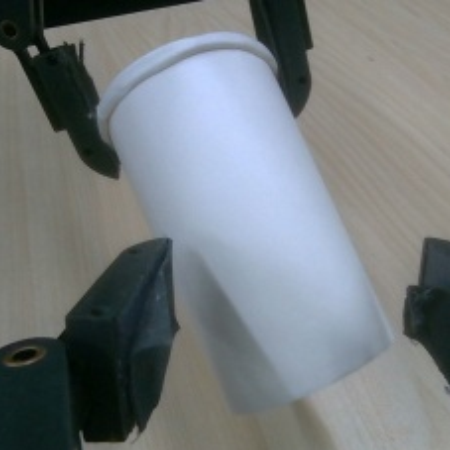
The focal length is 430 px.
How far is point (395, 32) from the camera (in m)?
0.392
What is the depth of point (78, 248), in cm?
23.6
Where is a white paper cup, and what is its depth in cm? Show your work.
Position in the image: (197, 123)
Opposite edges: (164, 45), (320, 386)
Apparent size = √((320 − 164)² + (386 − 45)²) = 375 px
Physical size ≈ 9.1 cm
Depth = focal length × physical size / apparent size = 430 × 9.1 / 375 = 10.4 cm
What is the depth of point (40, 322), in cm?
20.6
